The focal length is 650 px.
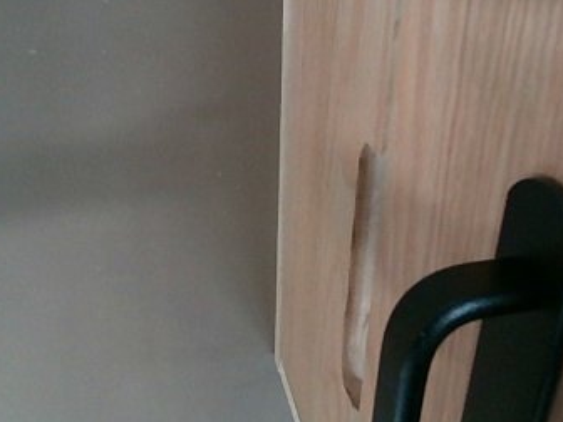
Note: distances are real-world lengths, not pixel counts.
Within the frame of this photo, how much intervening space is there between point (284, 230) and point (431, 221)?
0.224 metres

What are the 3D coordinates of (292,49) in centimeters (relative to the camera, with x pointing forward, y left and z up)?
(36.1, -0.6, 8.9)

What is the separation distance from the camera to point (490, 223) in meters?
0.168

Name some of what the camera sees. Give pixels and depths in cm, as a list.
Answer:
- top drawer [543, 128]: 14.3 cm

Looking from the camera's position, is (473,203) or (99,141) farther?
(99,141)

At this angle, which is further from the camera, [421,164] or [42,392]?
[42,392]

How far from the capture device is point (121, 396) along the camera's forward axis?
0.467 m

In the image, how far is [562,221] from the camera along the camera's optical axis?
0.135 meters

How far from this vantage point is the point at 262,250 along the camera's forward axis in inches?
17.19

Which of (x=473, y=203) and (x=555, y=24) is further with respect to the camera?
(x=473, y=203)

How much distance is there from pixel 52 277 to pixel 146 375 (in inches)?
4.11

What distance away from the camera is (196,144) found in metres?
0.393

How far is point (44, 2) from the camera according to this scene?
33.9 centimetres

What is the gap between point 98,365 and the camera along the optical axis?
1.481 ft

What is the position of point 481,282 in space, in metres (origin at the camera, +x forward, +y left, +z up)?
(0.145, -0.045, -0.016)

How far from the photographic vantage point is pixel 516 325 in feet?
0.504

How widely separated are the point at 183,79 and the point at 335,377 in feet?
0.610

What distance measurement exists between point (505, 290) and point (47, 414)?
40.7 cm
